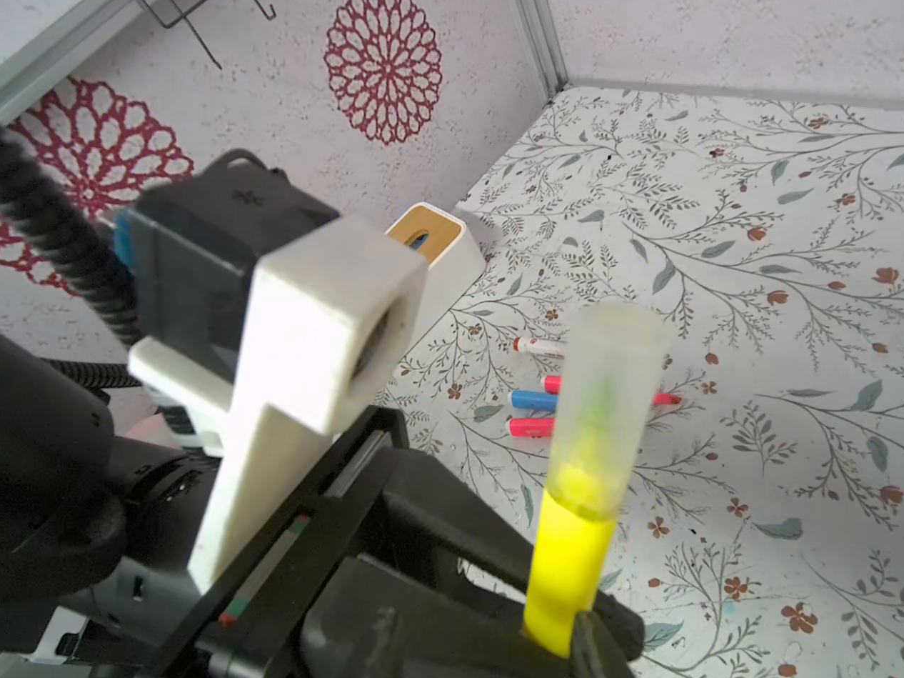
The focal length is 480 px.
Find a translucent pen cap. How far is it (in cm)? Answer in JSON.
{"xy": [601, 369], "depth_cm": 7.5}
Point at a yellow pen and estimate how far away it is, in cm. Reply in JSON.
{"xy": [611, 422], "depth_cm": 7.9}
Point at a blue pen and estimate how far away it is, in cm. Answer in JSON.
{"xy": [520, 399], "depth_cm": 44.6}
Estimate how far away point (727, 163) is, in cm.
50.7
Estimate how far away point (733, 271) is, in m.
0.435
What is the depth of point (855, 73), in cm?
49.4
